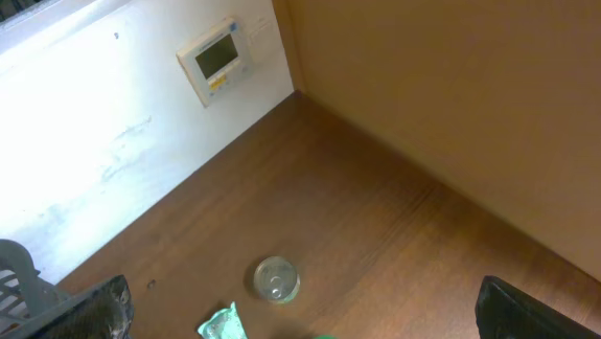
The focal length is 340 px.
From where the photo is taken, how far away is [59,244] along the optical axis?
622mm

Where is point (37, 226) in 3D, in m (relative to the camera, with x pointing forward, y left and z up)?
(0.572, 0.442, -0.095)

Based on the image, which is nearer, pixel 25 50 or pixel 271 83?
pixel 25 50

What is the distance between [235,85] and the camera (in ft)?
2.27

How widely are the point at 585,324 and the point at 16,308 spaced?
818 mm

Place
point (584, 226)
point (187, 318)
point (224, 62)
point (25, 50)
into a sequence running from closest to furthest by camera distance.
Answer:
point (25, 50) → point (584, 226) → point (187, 318) → point (224, 62)

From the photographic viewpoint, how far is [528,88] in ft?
1.34

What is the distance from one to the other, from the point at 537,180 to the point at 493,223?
139 mm

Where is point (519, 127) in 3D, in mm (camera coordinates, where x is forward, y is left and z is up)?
(452, -298, 58)

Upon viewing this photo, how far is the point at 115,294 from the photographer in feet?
0.29

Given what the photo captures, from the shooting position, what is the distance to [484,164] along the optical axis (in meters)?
0.55

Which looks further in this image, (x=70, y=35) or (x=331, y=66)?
(x=331, y=66)

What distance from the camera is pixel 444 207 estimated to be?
632 millimetres

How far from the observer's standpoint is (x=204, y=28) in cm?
57.1

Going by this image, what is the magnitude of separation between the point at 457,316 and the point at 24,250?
596 mm

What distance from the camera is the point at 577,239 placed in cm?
50.6

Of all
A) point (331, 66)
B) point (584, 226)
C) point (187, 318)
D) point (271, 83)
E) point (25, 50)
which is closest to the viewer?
point (25, 50)

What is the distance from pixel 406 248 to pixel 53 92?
601mm

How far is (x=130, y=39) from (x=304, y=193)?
402mm

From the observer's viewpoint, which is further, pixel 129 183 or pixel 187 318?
pixel 129 183

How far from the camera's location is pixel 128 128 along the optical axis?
586 millimetres

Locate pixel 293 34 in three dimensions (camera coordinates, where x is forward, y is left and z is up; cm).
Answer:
(70.5, 1.5, 28.2)

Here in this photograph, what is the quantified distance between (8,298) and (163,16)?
442mm
